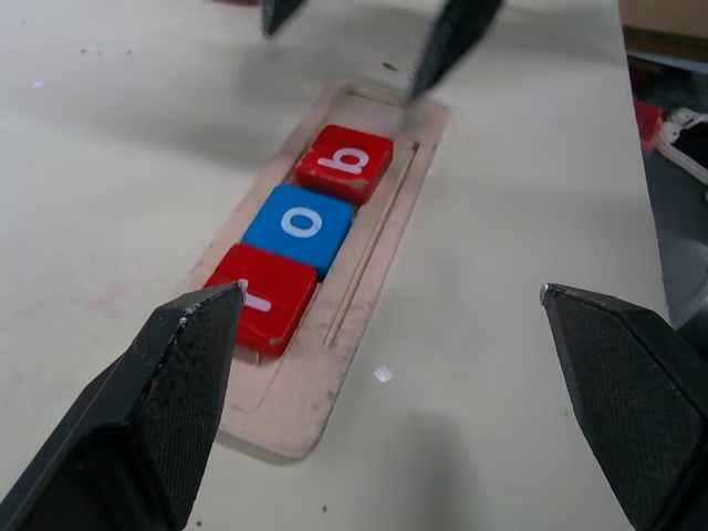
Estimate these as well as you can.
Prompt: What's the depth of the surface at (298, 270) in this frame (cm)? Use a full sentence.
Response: The surface at (298, 270) appears at a camera distance of 14.4 cm.

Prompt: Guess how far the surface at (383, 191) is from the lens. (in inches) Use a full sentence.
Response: Measured from the camera, the surface at (383, 191) is 6.9 in away.

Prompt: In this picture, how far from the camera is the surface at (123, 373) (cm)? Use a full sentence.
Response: The camera is separated from the surface at (123, 373) by 6.3 cm.

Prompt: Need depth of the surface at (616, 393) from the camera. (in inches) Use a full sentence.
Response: The surface at (616, 393) is at a depth of 2.9 in.

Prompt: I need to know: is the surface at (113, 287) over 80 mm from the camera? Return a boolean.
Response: True

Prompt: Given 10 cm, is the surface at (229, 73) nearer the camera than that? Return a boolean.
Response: False

